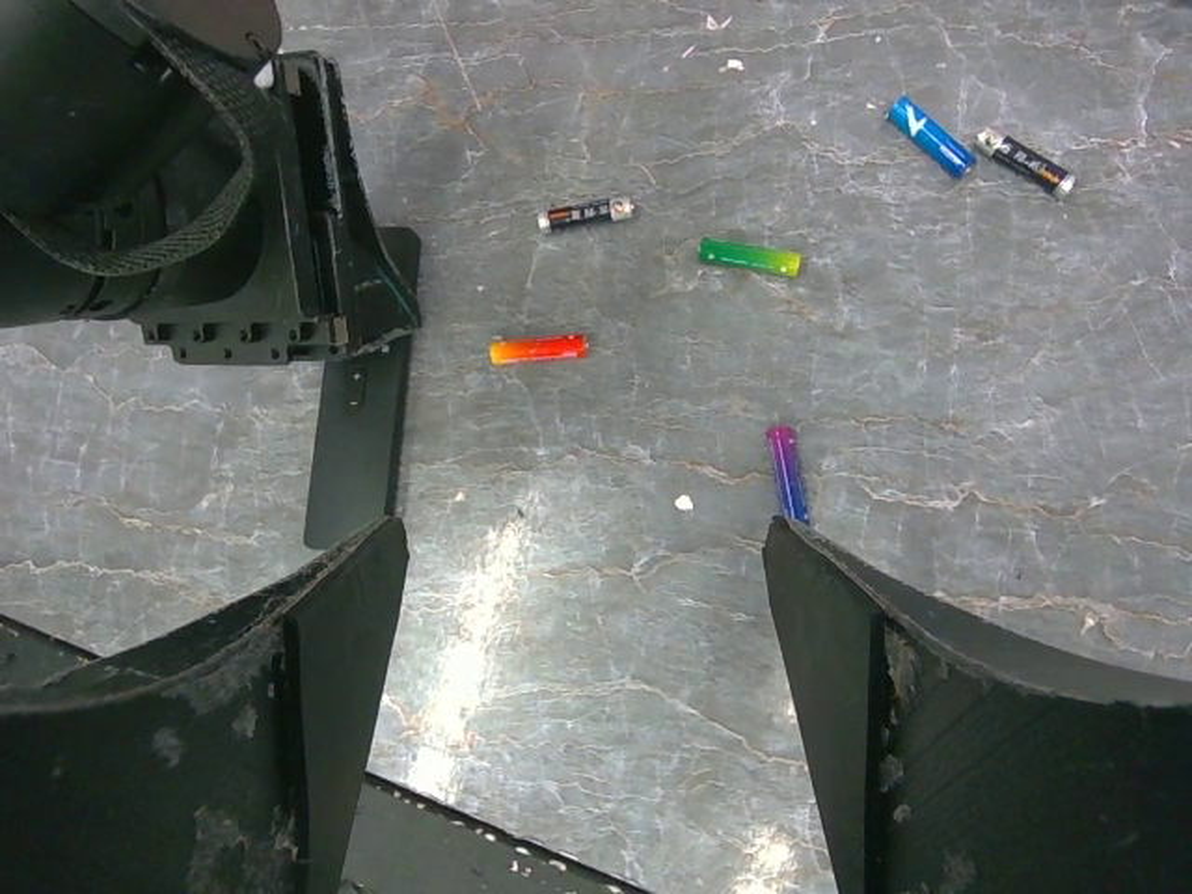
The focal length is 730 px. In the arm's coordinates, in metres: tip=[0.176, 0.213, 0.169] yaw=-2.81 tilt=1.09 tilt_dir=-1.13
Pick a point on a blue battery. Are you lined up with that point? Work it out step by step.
Blue battery: at (904, 112)
Where the gripper would land if lowered vertically: (662, 564)
Offset right in the image ~ 0.109 m
Offset up in the image ~ 0.187 m
Image right, in the arm's axes = (cos(yaw), sin(yaw)) = (cos(-2.81), sin(-2.81)) = (-0.946, -0.326)
Image up, in the arm's axes = (-sin(yaw), cos(yaw)) = (0.326, -0.946)
Move = offset right * image right + offset up * image up = 0.109 * (-0.946, -0.326) + 0.187 * (0.326, -0.946) = (-0.042, -0.212) m
Goal = tip + move = (0.176, 0.213) + (-0.042, -0.212) = (0.134, 0.001) m
Distance to move = sqrt((-0.042)**2 + (-0.212)**2) = 0.216 m
Lined up (within 0.02 m)? 0.216 >= 0.02, so no
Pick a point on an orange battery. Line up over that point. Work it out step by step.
Orange battery: at (561, 345)
Where the gripper would land if lowered vertically: (662, 564)
Offset right in the image ~ -0.040 m
Offset up in the image ~ 0.093 m
Image right, in the arm's axes = (cos(yaw), sin(yaw)) = (cos(-2.81), sin(-2.81)) = (-0.946, -0.326)
Image up, in the arm's axes = (-sin(yaw), cos(yaw)) = (0.326, -0.946)
Move = offset right * image right + offset up * image up = -0.040 * (-0.946, -0.326) + 0.093 * (0.326, -0.946) = (0.068, -0.075) m
Goal = tip + move = (0.176, 0.213) + (0.068, -0.075) = (0.244, 0.138) m
Distance to move = sqrt(0.068**2 + (-0.075)**2) = 0.101 m
Lined up before the move (within 0.02 m)? 0.101 >= 0.02, so no
